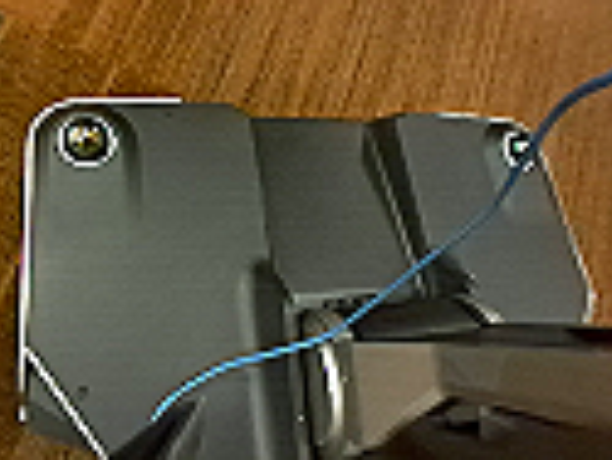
The z-distance from the camera to the surface at (144, 134) is 17.3 inches.
In camera coordinates, the surface at (359, 413) has a depth of 13.0 inches.
Of the two, the surface at (477, 286) and the surface at (227, 66), the one nearest the camera is the surface at (477, 286).
